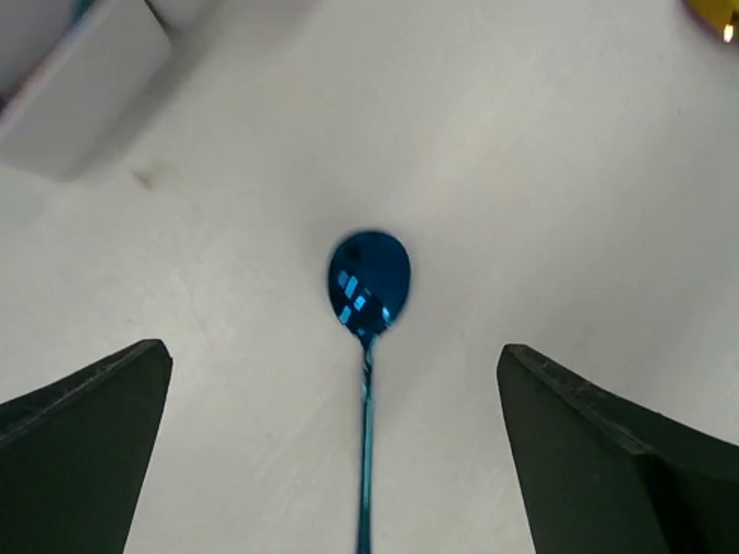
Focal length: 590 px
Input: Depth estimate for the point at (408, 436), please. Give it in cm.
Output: 28.8 cm
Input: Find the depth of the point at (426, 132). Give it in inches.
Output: 11.5 in
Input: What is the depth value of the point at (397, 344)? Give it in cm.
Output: 28.9 cm
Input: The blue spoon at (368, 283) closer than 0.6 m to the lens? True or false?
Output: True
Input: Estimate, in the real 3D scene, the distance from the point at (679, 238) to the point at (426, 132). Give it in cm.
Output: 13.5 cm
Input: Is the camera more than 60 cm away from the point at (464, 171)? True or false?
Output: False
